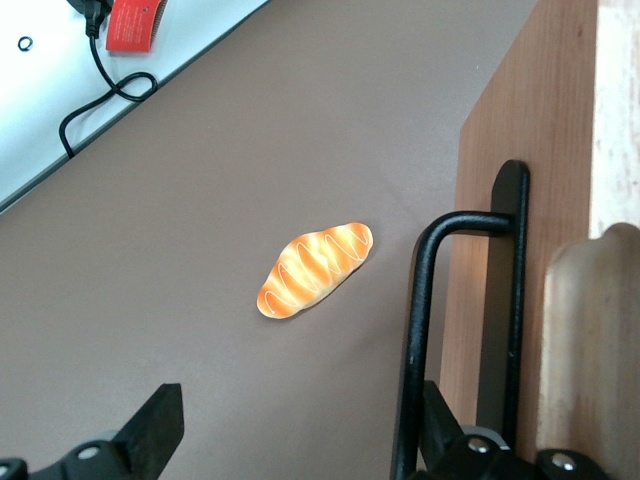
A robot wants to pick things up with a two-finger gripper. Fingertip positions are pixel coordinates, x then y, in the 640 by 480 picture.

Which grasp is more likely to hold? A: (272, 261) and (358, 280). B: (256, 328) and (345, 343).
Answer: A

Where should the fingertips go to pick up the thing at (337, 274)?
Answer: [[285, 236], [341, 298]]

